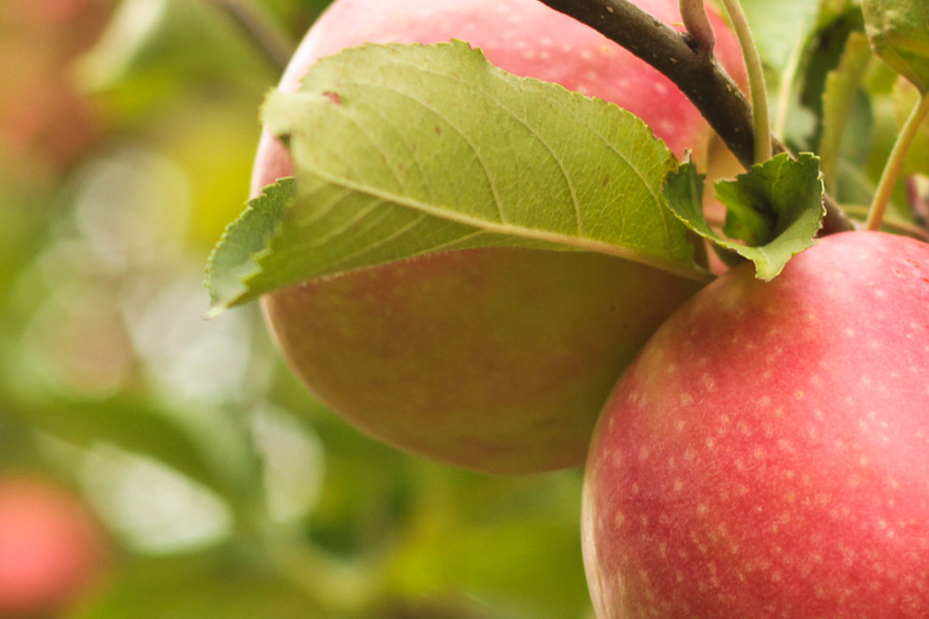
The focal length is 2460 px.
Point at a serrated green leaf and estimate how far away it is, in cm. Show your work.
Position in the image: (446, 174)
Edges: (243, 212), (673, 164)
Apparent size = √((673 − 243)² + (212 − 164)²) = 433 px
Real size ≈ 5.4 cm
Depth = focal length × real size / apparent size = 2460 × 5.4 / 433 = 30.7 cm
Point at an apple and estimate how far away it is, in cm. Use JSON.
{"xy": [864, 534], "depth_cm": 31.2}
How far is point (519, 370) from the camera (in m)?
0.345
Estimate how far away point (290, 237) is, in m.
0.299
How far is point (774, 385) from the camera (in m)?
0.315
